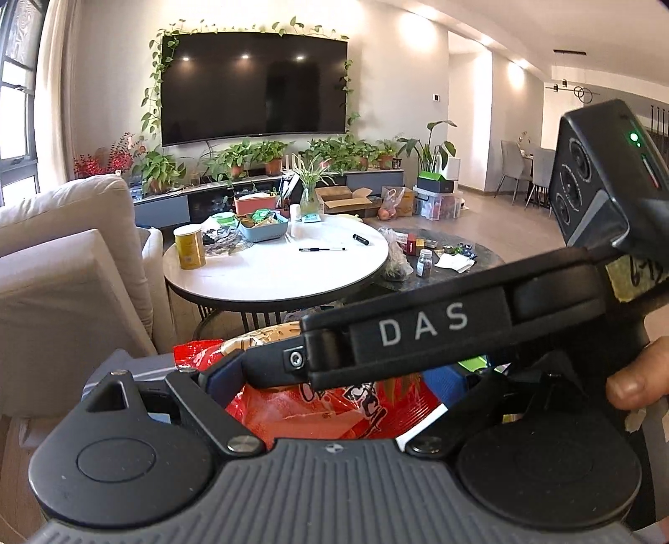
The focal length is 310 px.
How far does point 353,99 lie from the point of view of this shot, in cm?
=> 256.5
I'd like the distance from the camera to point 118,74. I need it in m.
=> 1.512
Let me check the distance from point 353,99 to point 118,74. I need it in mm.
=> 2071
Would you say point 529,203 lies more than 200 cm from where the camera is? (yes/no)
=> yes
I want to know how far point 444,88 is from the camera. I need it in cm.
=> 298.2
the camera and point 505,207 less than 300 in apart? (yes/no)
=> yes
